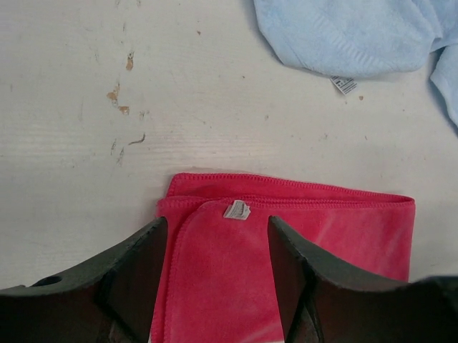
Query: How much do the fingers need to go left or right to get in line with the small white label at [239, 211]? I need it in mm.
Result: right by 14 mm
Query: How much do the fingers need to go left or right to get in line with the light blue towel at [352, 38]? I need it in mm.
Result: right by 141 mm
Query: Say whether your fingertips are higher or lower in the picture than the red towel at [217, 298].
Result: higher
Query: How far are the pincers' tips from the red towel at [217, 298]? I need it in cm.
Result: ~13.8 cm
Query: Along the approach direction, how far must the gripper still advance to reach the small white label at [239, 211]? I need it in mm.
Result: ~60 mm
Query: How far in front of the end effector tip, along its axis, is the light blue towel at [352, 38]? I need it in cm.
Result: ~23.4 cm
